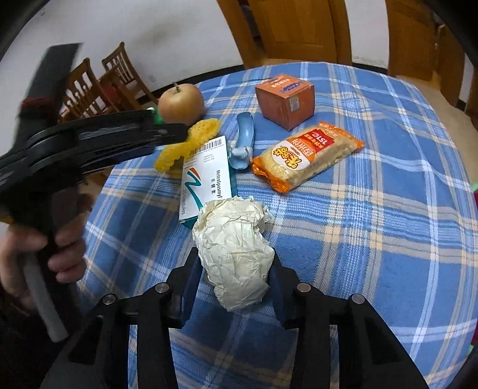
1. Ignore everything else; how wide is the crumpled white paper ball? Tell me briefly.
Roughly 0.040 m.
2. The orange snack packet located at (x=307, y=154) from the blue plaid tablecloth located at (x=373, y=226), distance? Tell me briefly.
Somewhere around 0.078 m.
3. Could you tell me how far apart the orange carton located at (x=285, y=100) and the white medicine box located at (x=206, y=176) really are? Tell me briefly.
roughly 0.104 m
